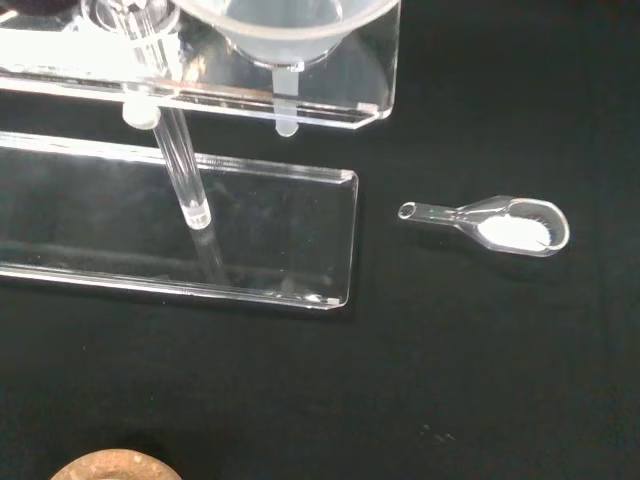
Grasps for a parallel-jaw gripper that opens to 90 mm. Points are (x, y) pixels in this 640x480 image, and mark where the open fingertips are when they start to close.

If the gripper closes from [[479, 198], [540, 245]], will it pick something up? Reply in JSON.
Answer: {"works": false, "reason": "slips"}

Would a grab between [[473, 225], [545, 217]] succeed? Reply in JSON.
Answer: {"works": false, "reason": "too_narrow"}

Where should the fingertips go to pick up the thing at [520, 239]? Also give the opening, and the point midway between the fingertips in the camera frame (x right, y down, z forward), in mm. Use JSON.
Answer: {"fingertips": [[503, 254], [515, 190]], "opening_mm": 48, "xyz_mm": [120, -13, 396]}

